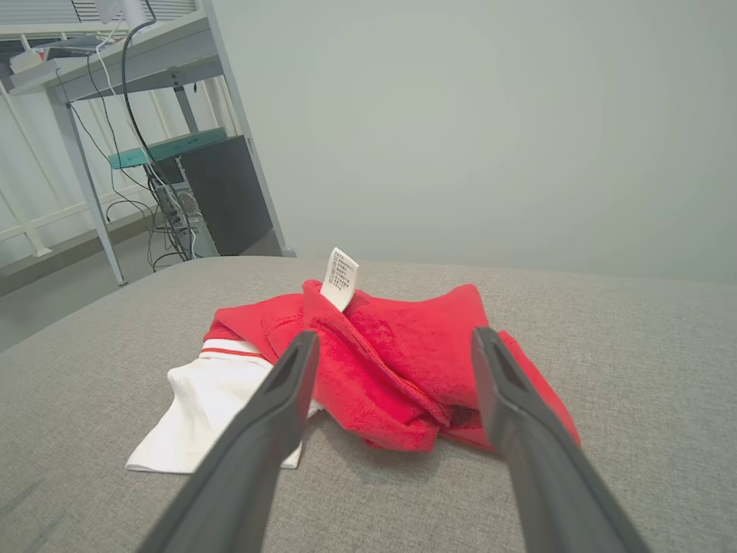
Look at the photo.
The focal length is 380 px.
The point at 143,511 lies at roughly 23 cm from the camera.
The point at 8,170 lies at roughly 140 cm from the camera.
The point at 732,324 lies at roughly 27 cm from the camera.
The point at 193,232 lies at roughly 129 cm from the camera.
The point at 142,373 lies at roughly 35 cm from the camera.
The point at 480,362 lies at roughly 9 cm from the camera.
